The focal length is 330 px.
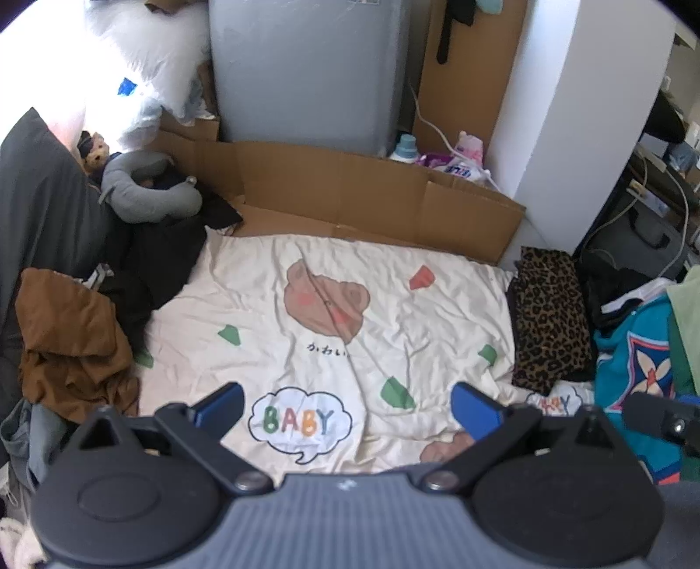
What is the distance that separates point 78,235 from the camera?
530 mm

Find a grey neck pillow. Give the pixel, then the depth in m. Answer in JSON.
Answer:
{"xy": [144, 192], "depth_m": 0.607}

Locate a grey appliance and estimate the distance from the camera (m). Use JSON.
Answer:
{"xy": [306, 74], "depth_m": 0.578}

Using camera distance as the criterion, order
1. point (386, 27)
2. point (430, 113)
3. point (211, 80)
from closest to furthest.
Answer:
1. point (386, 27)
2. point (211, 80)
3. point (430, 113)

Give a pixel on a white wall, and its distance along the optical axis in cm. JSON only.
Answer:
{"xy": [581, 109], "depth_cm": 41.4}

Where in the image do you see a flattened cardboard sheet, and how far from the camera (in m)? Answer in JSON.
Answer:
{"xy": [350, 197], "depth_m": 0.767}

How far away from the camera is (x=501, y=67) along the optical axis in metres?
0.624

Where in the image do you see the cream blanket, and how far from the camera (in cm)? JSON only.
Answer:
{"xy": [306, 279], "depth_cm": 71.0}

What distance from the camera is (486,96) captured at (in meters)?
0.708

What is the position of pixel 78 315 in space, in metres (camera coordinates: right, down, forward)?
(-0.498, 0.024, 0.438)

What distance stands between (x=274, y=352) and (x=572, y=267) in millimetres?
731

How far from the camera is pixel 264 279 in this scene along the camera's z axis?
27.57 inches

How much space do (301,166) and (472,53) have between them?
56.7 centimetres

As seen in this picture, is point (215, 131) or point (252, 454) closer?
point (252, 454)

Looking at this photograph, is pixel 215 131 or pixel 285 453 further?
pixel 215 131

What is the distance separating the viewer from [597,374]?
53.8 cm

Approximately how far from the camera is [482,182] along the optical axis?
0.670 meters

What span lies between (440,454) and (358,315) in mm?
321

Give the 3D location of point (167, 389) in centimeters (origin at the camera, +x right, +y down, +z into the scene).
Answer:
(-34.7, 16.7, 53.0)

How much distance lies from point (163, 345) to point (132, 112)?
0.616 m

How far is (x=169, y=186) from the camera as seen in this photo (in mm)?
752

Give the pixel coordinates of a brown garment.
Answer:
(70, 345)

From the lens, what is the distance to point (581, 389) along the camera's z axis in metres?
0.551
